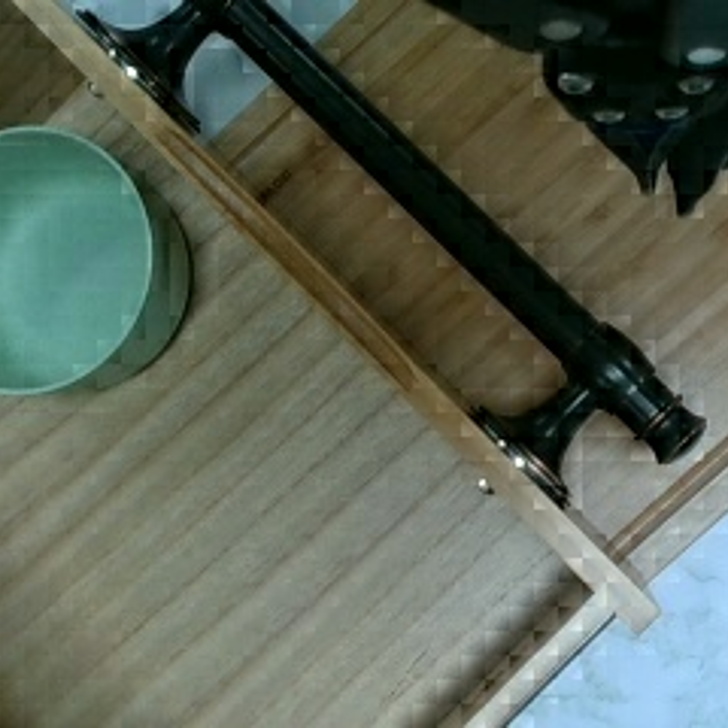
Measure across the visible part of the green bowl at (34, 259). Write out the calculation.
Real size ≈ 11.6 cm
Edges: (47, 128), (47, 392)
Size in pixels = 392 − 128 = 264 px
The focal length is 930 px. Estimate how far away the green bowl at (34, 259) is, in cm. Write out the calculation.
Depth = focal length × real size ÷ size in pixels = 930 × 11.6 ÷ 264 = 40.9 cm
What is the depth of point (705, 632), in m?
0.428
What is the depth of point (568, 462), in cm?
42.6
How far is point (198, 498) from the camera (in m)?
0.429
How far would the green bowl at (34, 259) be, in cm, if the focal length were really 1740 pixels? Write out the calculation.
Depth = focal length × real size ÷ size in pixels = 1740 × 11.6 ÷ 264 = 76.5 cm
